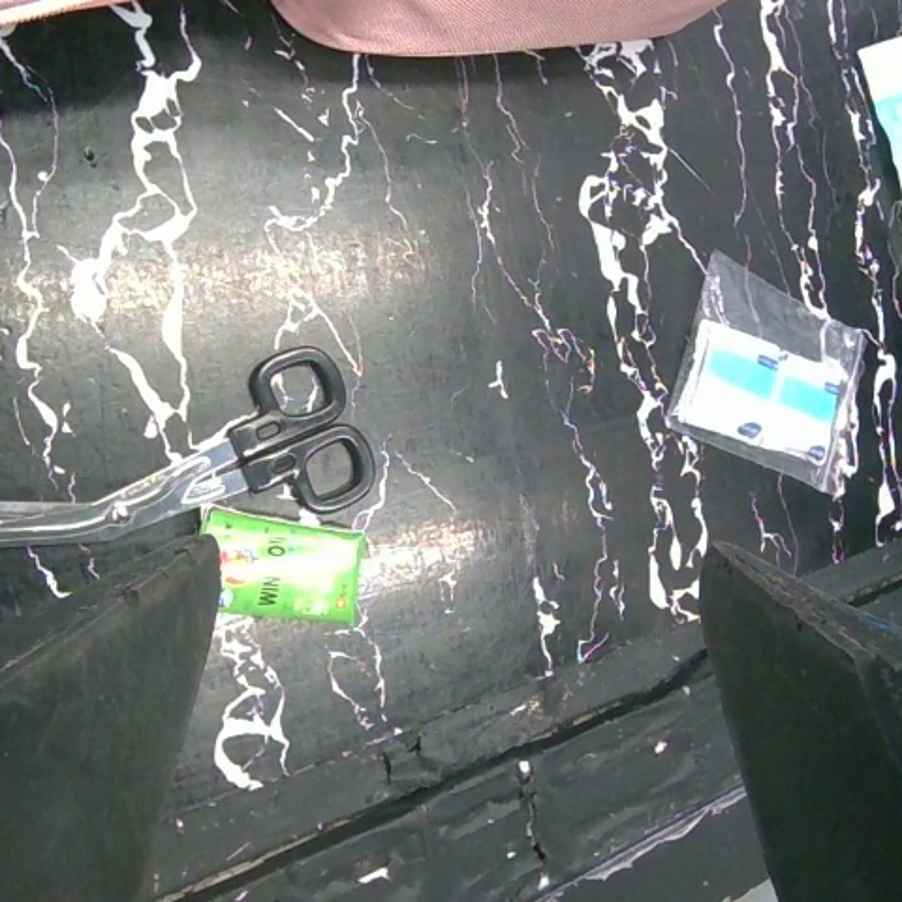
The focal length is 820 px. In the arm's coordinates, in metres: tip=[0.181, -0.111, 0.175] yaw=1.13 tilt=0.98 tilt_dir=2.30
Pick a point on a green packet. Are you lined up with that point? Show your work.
Green packet: at (292, 564)
Spot straight below the gripper: (246, 510)
Offset right in the picture ≈ 0.016 m
Offset up in the picture ≈ -0.019 m
Picture right, in the arm's axes = (cos(yaw), sin(yaw)) = (cos(1.13), sin(1.13)) = (0.427, 0.904)
Picture up, in the arm's axes = (-sin(yaw), cos(yaw)) = (-0.904, 0.427)
Move = offset right * picture right + offset up * picture up = 0.016 * (0.427, 0.904) + (-0.019) * (-0.904, 0.427) = (0.024, 0.006) m
New position = tip + move = (0.181, -0.111) + (0.024, 0.006) = (0.205, -0.105) m
Distance to move = sqrt(0.024^2 + 0.006^2) = 0.025 m
Lined up (within 0.02 m)? 0.025 >= 0.02, so no
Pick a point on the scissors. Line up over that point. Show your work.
Scissors: at (252, 459)
Spot straight below the gripper: (246, 510)
Offset right in the picture ≈ 0.006 m
Offset up in the picture ≈ 0.017 m
Picture right, in the arm's axes = (cos(yaw), sin(yaw)) = (cos(1.13), sin(1.13)) = (0.427, 0.904)
Picture up, in the arm's axes = (-sin(yaw), cos(yaw)) = (-0.904, 0.427)
Move = offset right * picture right + offset up * picture up = 0.006 * (0.427, 0.904) + 0.017 * (-0.904, 0.427) = (-0.013, 0.013) m
New position = tip + move = (0.181, -0.111) + (-0.013, 0.013) = (0.168, -0.098) m
Distance to move = sqrt((-0.013)^2 + 0.013^2) = 0.018 m
Lined up before moving (within 0.02 m)? 0.018 < 0.02, so yes
